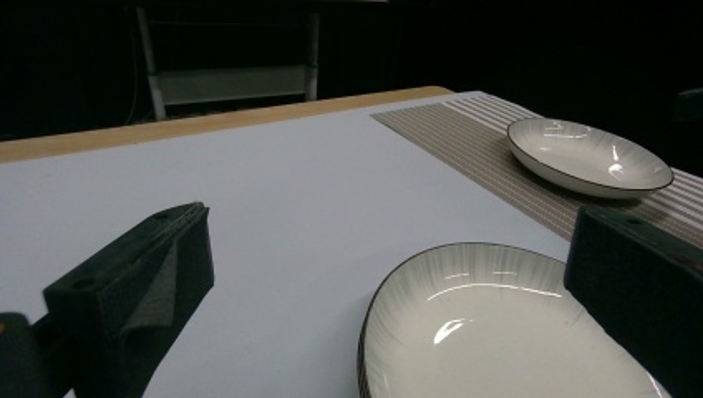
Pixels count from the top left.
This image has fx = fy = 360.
Measured from the camera, the surface at 98,97 is 142.1cm away.
Of the surface at 277,24 and the surface at 435,266, nearest the camera position is the surface at 435,266.
The Euclidean distance from the surface at 174,359 to the surface at 98,97 measures 160.1cm.
In camera coordinates, the surface at 478,325 has a depth of 23.0cm.
In terms of distance to the camera, between the surface at 244,307 and the surface at 594,191 the larger belongs to the surface at 594,191.
The distance from the surface at 277,24 to the surface at 435,266 is 167.8cm.
The surface at 174,359 has a depth from the camera of 20.0cm.
